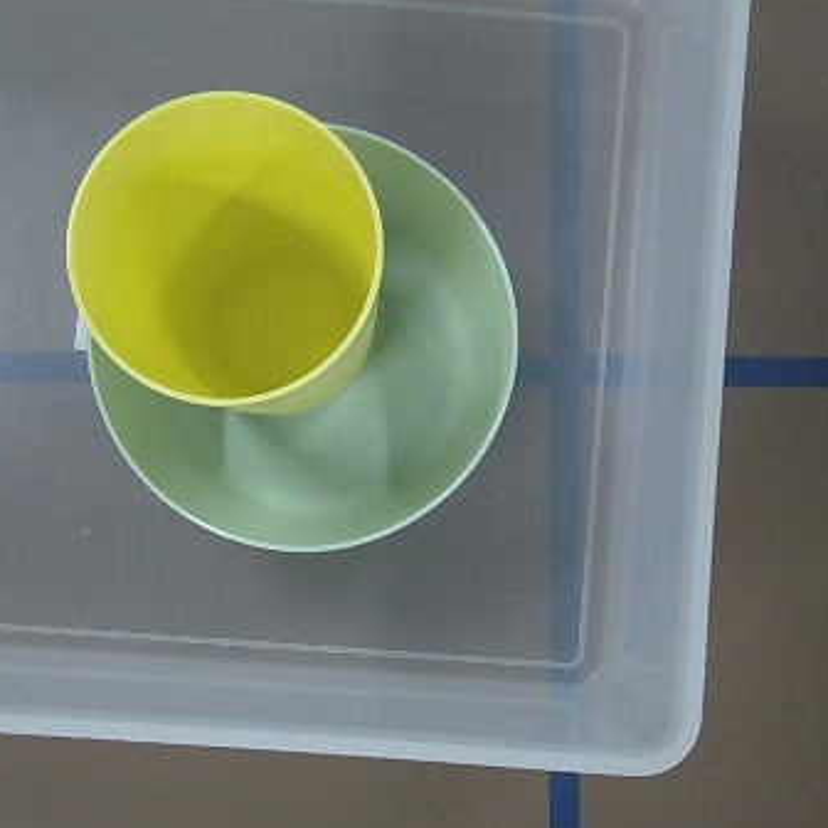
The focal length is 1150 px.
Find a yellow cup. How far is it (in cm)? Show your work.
Location: (225, 220)
Edge pixels: (201, 402), (249, 95)
Apparent size = sqrt((249 - 201)^2 + (402 - 95)^2) = 311 px
True size: about 8.7 cm
Distance = focal length * true size / apparent size = 1150 * 8.7 / 311 = 32.2 cm
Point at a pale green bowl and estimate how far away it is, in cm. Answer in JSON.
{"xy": [341, 476], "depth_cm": 36.3}
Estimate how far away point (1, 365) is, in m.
0.36
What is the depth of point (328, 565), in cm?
36.7
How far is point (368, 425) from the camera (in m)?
0.36
